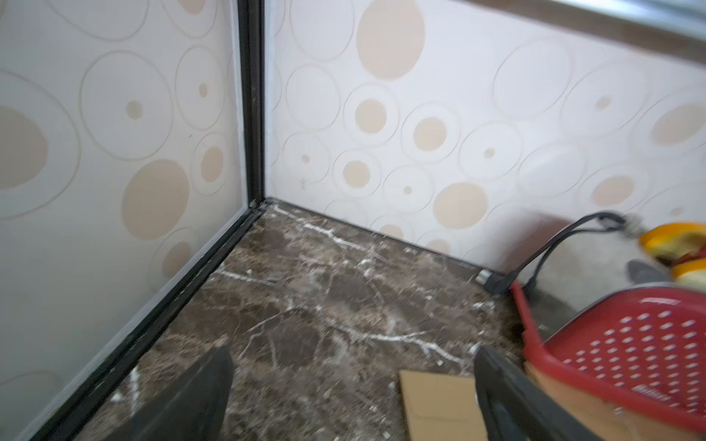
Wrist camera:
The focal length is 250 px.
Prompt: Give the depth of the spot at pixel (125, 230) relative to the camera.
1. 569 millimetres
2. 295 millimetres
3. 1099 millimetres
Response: 2

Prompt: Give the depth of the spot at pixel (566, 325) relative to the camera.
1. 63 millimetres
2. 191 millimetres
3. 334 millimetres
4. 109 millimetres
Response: 3

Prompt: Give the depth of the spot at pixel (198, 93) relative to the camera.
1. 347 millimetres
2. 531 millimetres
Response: 1

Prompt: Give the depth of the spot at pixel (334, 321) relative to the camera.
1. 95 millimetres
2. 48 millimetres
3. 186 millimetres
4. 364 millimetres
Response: 4

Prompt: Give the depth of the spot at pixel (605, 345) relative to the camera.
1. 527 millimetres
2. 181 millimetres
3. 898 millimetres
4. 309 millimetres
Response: 4

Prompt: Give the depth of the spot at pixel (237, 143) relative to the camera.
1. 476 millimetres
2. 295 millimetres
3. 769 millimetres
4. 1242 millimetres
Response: 1

